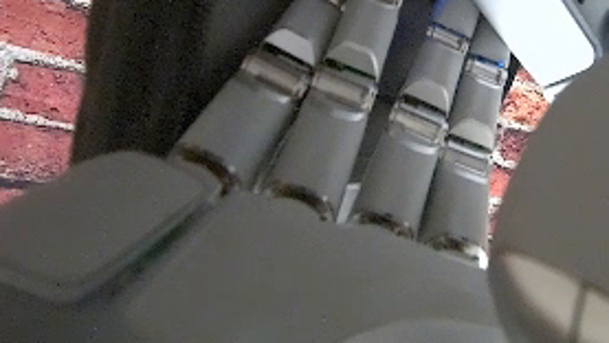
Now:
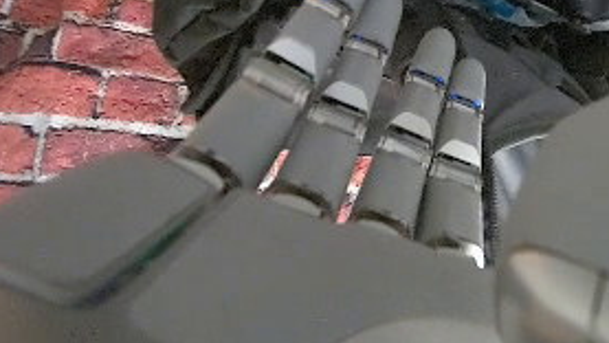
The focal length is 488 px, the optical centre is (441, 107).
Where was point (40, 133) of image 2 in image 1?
out of view
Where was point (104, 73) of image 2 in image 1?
out of view
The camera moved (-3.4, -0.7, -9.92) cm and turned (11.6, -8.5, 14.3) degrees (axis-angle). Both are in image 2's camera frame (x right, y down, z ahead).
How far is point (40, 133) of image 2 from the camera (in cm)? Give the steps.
Same point in image 1: out of view, so can't triangulate
Estimated depth ~ 62.2 cm
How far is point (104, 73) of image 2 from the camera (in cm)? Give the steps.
Same point in image 1: out of view, so can't triangulate
Estimated depth ~ 66.3 cm
